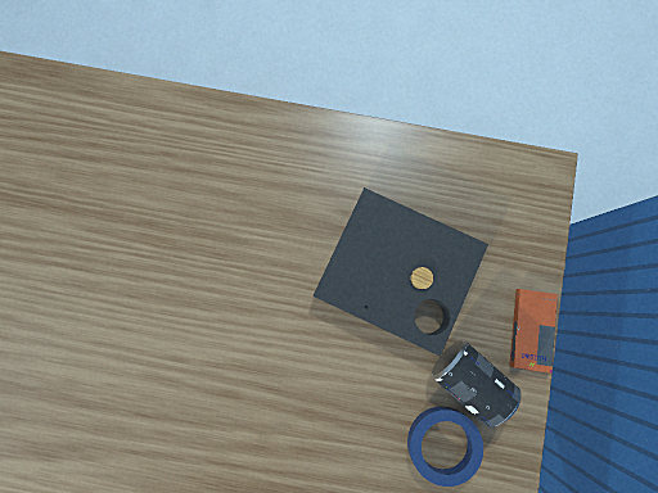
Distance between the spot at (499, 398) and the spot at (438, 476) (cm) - 15.2 centimetres
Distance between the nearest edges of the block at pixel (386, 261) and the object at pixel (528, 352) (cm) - 7.9 centimetres
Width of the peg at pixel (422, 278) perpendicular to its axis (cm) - 3.3 centimetres
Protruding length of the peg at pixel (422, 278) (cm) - 0.8 centimetres
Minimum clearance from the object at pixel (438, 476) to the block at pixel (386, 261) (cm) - 8.0 centimetres
